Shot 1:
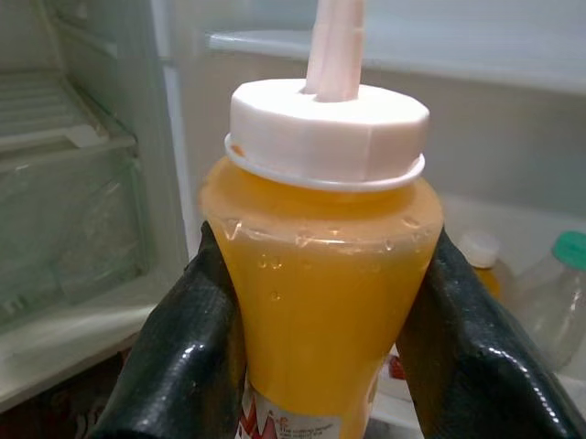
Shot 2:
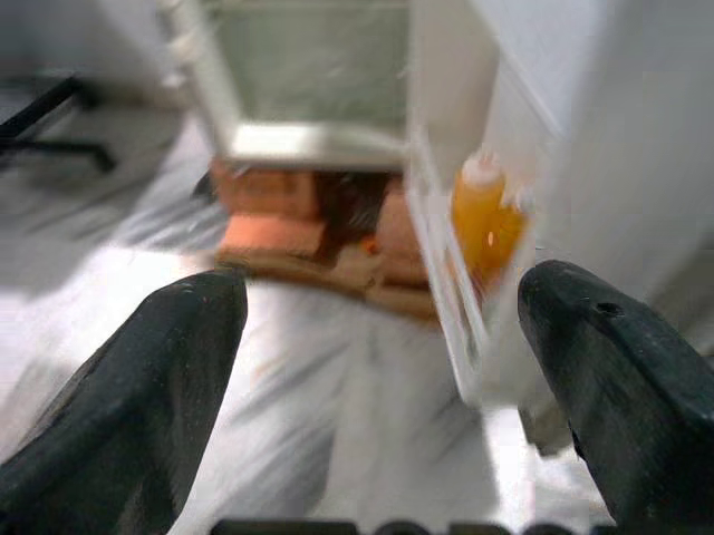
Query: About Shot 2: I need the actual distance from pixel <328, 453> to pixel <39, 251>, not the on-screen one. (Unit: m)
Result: 0.814m
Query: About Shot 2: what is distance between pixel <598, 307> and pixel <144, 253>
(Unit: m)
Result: 1.050m
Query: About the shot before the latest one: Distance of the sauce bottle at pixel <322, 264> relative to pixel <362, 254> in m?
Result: 0.006m
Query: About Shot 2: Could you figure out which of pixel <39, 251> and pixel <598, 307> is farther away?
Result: Pixel <39, 251>
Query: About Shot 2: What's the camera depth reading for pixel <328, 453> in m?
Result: 0.724m
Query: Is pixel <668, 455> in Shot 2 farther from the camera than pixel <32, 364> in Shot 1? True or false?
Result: False
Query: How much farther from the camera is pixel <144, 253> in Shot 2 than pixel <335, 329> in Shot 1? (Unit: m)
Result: 0.928m
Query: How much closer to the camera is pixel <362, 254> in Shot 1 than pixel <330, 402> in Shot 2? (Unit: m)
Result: 0.718m
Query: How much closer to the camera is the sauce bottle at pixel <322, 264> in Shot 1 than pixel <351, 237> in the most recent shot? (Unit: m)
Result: 0.891m
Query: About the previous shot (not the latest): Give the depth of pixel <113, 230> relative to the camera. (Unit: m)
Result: 0.472m
